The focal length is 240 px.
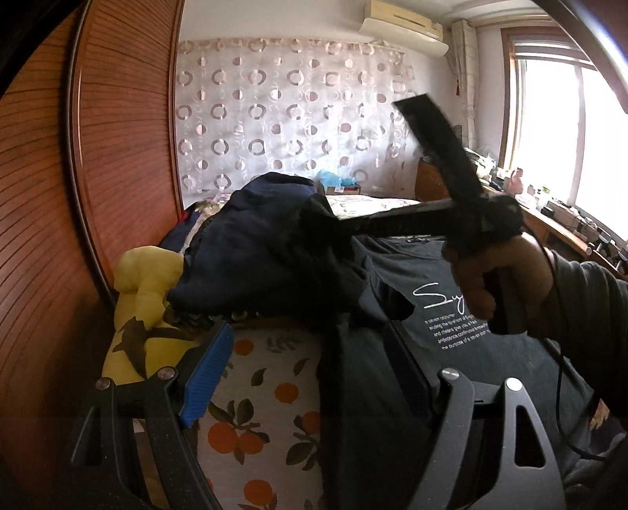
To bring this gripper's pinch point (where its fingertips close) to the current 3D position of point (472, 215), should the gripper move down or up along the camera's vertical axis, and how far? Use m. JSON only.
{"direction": "up", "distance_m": 0.066}

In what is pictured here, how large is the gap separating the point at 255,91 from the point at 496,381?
221.1cm

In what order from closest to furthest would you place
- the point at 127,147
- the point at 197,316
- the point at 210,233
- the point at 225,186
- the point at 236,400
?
the point at 236,400, the point at 197,316, the point at 210,233, the point at 127,147, the point at 225,186

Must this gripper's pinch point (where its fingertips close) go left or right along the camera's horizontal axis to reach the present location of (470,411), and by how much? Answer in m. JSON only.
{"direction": "right", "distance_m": 0.047}

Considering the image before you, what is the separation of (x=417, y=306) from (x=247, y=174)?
2.043 meters

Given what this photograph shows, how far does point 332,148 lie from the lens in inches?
79.23

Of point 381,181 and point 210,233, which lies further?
point 381,181

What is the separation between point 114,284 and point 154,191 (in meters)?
0.598

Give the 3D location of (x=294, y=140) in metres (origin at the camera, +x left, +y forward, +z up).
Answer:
(0.117, 1.915, 1.076)

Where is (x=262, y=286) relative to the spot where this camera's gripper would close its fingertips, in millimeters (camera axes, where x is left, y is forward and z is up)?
(40, 82, 15)

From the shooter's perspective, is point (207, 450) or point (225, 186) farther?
point (225, 186)

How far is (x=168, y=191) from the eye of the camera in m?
0.969

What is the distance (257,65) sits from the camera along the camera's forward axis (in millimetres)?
1474

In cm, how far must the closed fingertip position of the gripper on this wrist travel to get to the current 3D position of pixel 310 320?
12.6

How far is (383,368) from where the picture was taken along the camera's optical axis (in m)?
0.197

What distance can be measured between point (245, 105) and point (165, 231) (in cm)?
138.0

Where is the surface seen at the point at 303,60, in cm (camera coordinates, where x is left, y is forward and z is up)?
(4.0, 150.8, 172.1)

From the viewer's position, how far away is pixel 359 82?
1.672m

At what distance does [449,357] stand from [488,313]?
95 millimetres

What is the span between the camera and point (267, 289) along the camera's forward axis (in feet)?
0.695

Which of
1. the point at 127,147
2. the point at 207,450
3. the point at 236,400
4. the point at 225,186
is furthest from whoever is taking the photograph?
the point at 225,186

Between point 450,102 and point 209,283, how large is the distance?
284.5 centimetres

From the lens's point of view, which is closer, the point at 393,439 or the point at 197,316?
the point at 393,439

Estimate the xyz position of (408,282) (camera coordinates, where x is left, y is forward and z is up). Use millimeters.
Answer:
(-144, 326, -27)

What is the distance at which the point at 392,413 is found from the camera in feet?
0.528

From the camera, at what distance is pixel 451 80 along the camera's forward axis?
5.451 feet

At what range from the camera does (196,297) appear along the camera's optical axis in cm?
20.5
